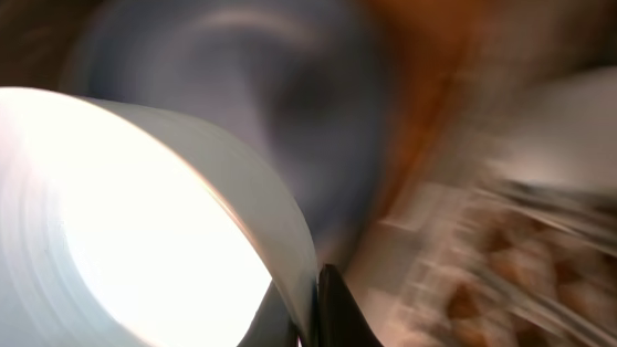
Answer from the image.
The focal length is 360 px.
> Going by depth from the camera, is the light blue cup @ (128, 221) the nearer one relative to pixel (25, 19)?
Yes.
